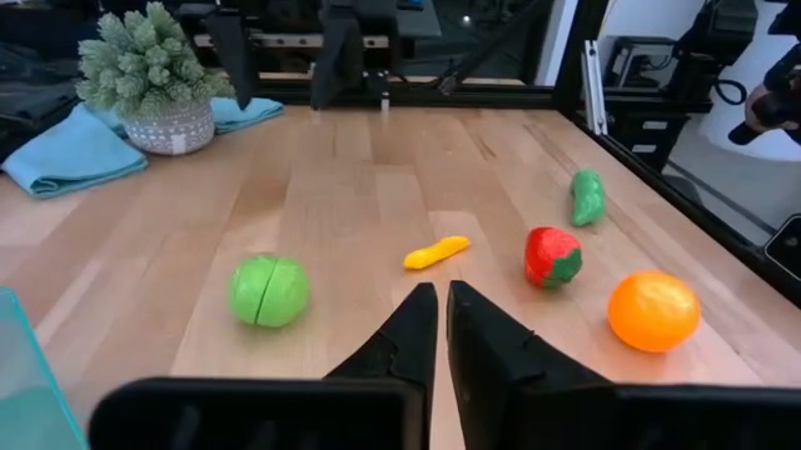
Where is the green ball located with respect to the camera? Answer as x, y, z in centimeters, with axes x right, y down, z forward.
[-8.6, 3.3, 25.9]
